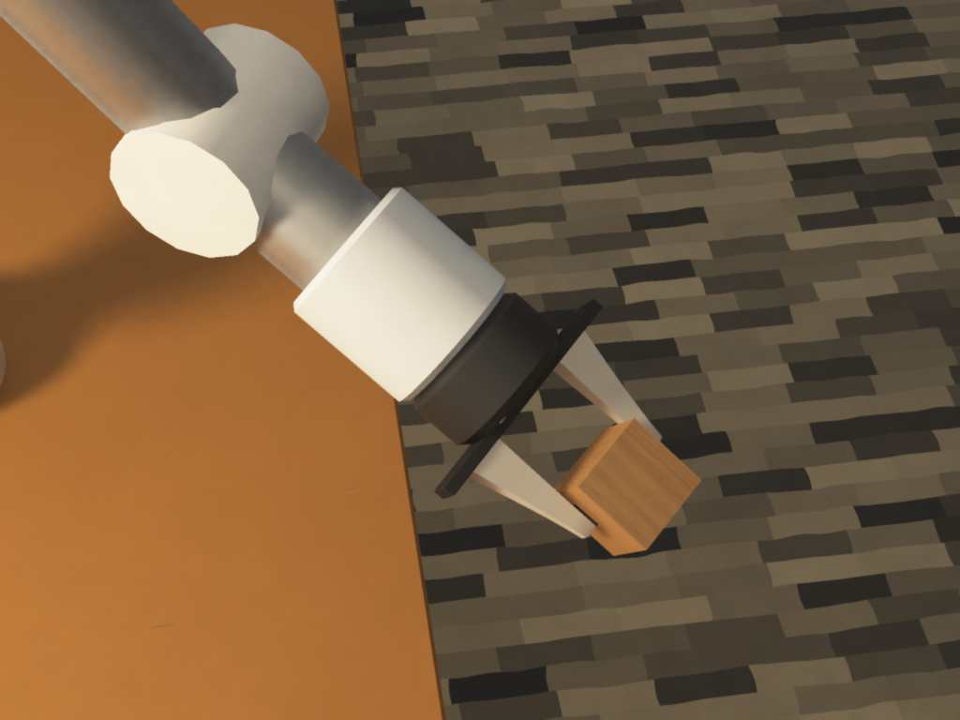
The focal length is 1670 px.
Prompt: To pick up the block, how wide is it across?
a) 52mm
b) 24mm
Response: a

